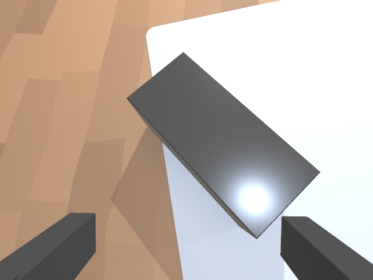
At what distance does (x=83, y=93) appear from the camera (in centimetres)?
26.4

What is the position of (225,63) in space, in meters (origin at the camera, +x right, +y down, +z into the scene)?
(0.050, -0.098, 0.260)

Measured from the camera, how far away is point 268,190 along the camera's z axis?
146mm

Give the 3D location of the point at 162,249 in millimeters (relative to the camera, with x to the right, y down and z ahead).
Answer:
(-24, 111, 205)

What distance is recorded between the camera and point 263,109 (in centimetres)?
23.8

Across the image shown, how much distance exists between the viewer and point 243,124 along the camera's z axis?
6.38 inches

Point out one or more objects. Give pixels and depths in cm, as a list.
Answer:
- box (223,144): 15.9 cm

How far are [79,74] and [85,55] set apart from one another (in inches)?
1.19

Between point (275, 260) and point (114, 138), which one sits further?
point (114, 138)

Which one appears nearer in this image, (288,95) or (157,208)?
(157,208)

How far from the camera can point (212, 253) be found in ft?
0.655

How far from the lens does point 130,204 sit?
22.0cm

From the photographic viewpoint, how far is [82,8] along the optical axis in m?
0.308

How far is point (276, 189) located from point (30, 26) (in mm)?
397

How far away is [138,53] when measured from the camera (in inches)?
10.85

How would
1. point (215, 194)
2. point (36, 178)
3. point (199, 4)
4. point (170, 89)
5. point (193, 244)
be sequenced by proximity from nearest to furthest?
point (215, 194) → point (170, 89) → point (193, 244) → point (36, 178) → point (199, 4)

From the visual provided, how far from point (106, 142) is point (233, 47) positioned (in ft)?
0.662

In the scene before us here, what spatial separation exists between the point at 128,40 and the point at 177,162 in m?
0.189
